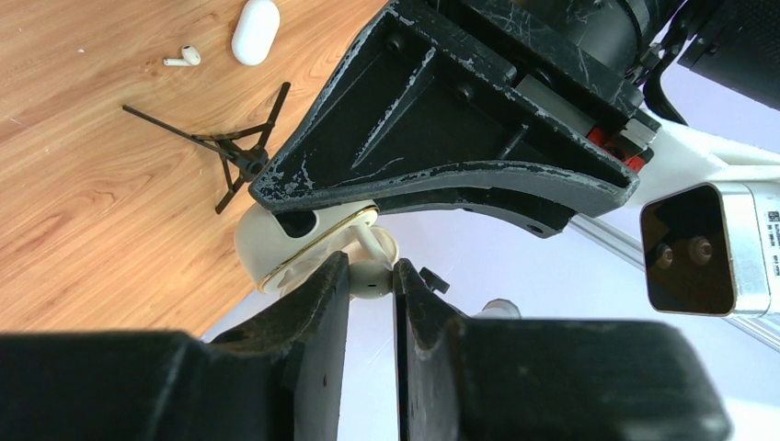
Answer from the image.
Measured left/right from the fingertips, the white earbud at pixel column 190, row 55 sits 17.8cm to the left.
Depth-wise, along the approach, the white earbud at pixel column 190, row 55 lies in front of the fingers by 27.0cm.
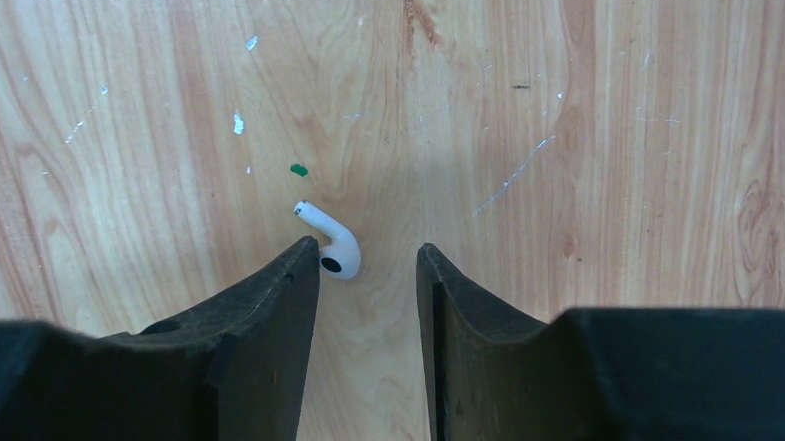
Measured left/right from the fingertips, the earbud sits 1.0cm to the left.
